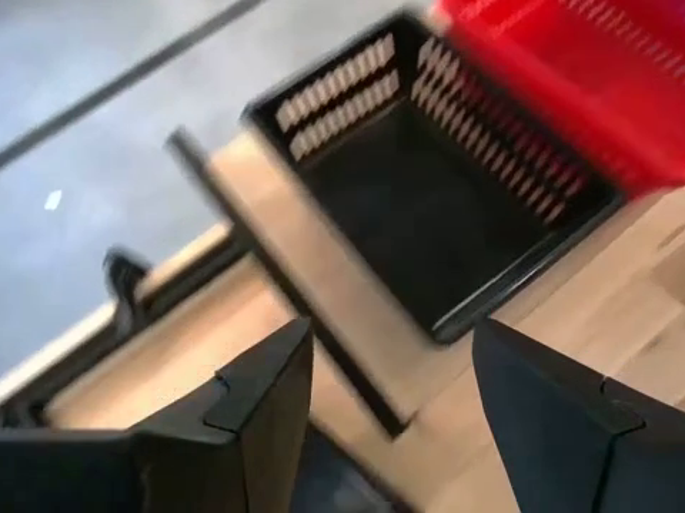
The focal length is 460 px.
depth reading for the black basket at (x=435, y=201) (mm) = 271
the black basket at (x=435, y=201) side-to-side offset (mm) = right by 34
